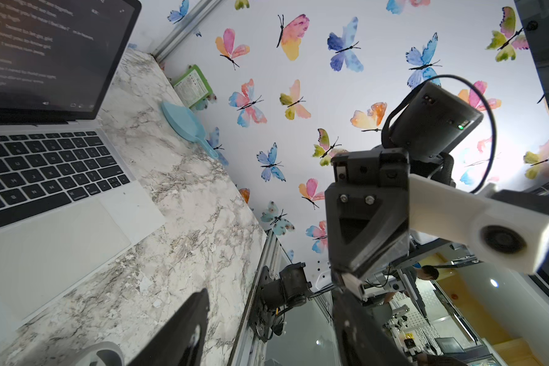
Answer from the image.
Question: gripper to the laptop: go left or go right?
Answer: Left, I think.

